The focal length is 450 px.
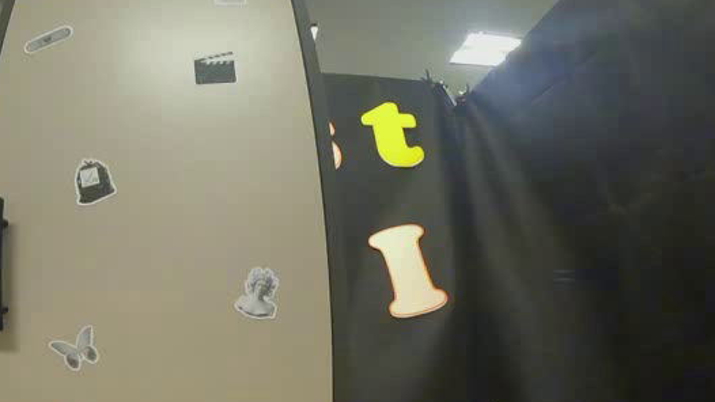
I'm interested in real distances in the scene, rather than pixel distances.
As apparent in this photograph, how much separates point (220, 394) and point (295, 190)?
24.1 centimetres

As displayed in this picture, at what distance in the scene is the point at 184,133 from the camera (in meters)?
0.410

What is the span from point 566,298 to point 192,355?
100.2 centimetres

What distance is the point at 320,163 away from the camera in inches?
17.53

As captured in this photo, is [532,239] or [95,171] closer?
[95,171]

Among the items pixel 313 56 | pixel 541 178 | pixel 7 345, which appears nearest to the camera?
pixel 7 345

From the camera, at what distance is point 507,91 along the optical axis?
1324 millimetres

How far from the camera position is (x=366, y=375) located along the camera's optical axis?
1.101 metres

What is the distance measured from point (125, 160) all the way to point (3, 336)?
244 mm

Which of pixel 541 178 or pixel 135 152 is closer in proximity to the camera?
pixel 135 152

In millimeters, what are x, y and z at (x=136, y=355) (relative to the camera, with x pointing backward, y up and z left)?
(-348, -169, 200)

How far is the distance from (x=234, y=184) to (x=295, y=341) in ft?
0.610

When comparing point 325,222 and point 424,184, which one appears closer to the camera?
point 325,222

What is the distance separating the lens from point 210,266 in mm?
390

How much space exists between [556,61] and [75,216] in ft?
3.821

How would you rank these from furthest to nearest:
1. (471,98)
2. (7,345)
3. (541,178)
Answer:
1. (471,98)
2. (541,178)
3. (7,345)

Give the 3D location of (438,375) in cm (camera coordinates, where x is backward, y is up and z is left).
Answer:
(-116.9, -55.4, -27.0)

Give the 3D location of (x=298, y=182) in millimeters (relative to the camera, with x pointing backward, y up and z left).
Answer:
(-434, 21, 59)

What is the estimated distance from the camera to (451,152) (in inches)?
60.15

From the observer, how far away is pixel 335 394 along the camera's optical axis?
0.398m

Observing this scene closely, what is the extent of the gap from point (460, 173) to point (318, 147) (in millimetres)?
1111

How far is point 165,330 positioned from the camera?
363 mm

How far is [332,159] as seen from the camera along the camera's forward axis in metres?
0.449
